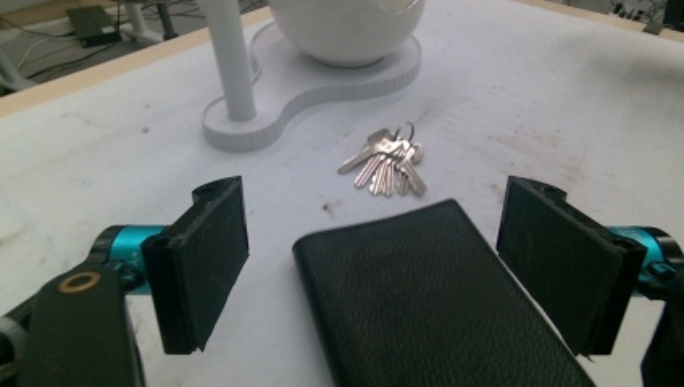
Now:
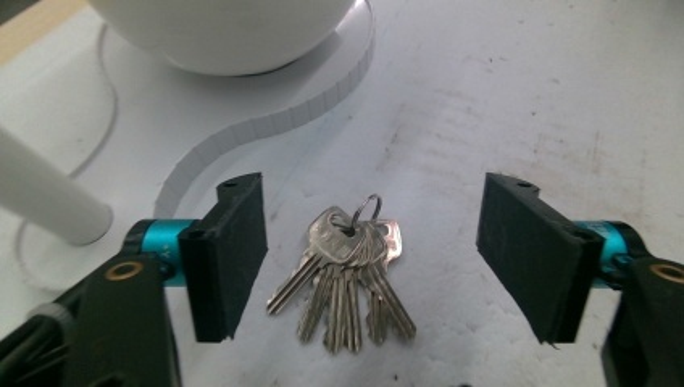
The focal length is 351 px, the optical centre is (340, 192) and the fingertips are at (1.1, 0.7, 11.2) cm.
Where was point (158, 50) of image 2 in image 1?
[296, 36]
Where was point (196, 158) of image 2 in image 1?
[304, 100]
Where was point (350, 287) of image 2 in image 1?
[389, 168]
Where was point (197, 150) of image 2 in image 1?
[306, 94]
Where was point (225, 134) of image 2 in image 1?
[323, 91]
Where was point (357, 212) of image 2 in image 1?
[398, 130]
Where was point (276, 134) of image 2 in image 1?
[351, 100]
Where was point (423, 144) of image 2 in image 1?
[443, 117]
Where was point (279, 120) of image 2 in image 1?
[357, 90]
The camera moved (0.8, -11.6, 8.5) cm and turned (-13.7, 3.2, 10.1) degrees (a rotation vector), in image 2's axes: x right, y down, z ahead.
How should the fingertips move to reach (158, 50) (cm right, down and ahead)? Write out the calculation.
Match in image 1: (296, 36)
Lens distortion: small
With the camera's turn undone = (296, 36) rotated by (13.7, -3.2, -10.1) degrees = (228, -67)
Shift in y = -67 - 50 = -117 px
Pixels from centre = -67 - 192 = -259 px
Depth = (focal length * move down - pixels from centre * move ahead) / shift = (351 * (-11.6) - (-259) * 8.5) / (-117) = (-4071.6 - (-2201.5)) / (-117) = -1870.1 / (-117) = 16.0 cm
Right of the camera = (x - centre x) * depth / focal length = (158 - 340) * 16.0 / 351 = -8.3 cm
Down from the camera = (y - centre y) * depth / focal length = (50 - 192) * 16.0 / 351 = -6.5 cm
From the fingertips = (right, down, depth) - fingertips = (-8.3, -6.5, 16.0) - (1.1, 0.7, 11.2) = (-9.4, -7.2, 4.8) cm
Is that point where the fingertips would close? no
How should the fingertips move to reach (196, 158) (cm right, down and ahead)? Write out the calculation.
Match in image 1: (304, 100)
Lens distortion: small
With the camera's turn undone = (304, 100) rotated by (13.7, -3.2, -10.1) degrees = (254, 12)
Shift in y = 12 - 158 = -146 px
Pixels from centre = 12 - 192 = -180 px
Depth = (focal length * move down - pixels from centre * move ahead) / shift = (351 * (-11.6) - (-180) * 8.5) / (-146) = (-4071.6 - (-1530)) / (-146) = -2541.6 / (-146) = 17.4 cm
Right of the camera = (x - centre x) * depth / focal length = (196 - 340) * 17.4 / 351 = -7.1 cm
Down from the camera = (y - centre y) * depth / focal length = (158 - 192) * 17.4 / 351 = -1.7 cm
From the fingertips = (right, down, depth) - fingertips = (-7.1, -1.7, 17.4) - (1.1, 0.7, 11.2) = (-8.2, -2.4, 6.2) cm
Is that point where the fingertips would close? no
